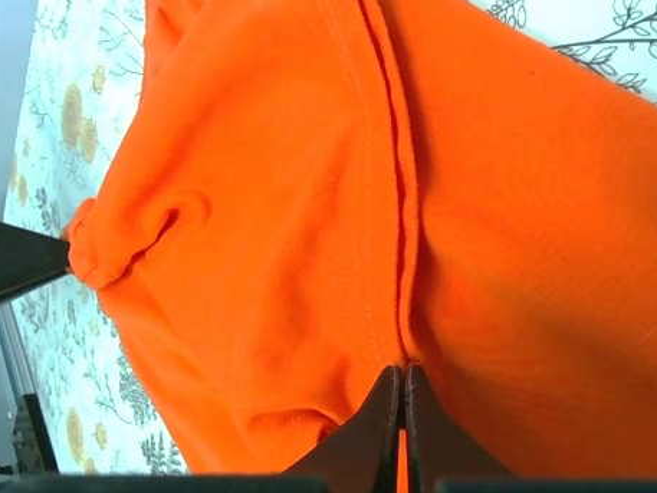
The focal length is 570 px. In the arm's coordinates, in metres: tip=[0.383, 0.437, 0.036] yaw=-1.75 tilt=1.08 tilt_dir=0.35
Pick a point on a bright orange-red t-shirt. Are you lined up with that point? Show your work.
Bright orange-red t-shirt: pixel (597, 243)
Going straight down, the gripper lands at: (418, 375)
Gap right in the picture ≈ 0.051 m
Gap up in the picture ≈ 0.033 m
Picture right, in the arm's axes = (cos(yaw), sin(yaw)) = (cos(-1.75), sin(-1.75)) = (-0.178, -0.984)
Picture up, in the arm's axes = (-sin(yaw), cos(yaw)) = (0.984, -0.178)
Move = gap right × picture right + gap up × picture up = 0.051 × (-0.178, -0.984) + 0.033 × (0.984, -0.178) = (0.023, -0.056) m
Goal = tip + move = (0.383, 0.437) + (0.023, -0.056) = (0.406, 0.381) m
Distance to move = √(0.023² + (-0.056)²) = 0.061 m
Lined up (within 0.02 m)? 0.061 ≥ 0.02, so no
